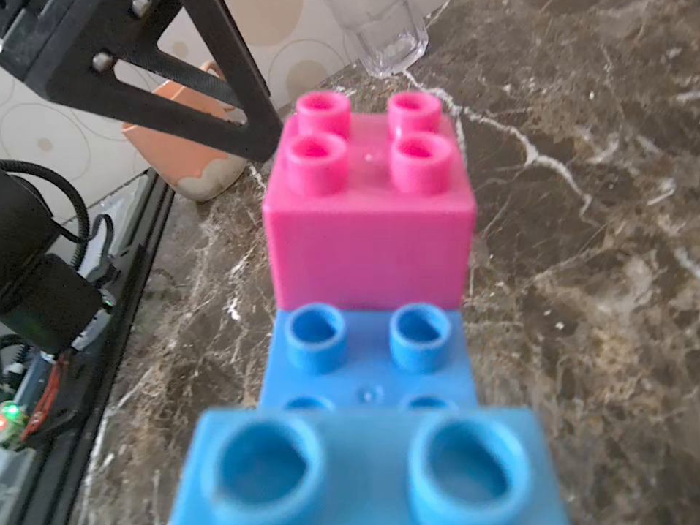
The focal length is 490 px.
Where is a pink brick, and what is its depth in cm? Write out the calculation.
Location: (370, 203)
Edges: (264, 201), (474, 201)
Size in pixels = 474 − 264 = 210 px
True size ≈ 3.1 cm
Depth = focal length × true size / size in pixels = 490 × 3.1 / 210 = 7.2 cm
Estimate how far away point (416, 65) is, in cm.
46.3
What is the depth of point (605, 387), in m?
0.19
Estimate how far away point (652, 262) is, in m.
0.22
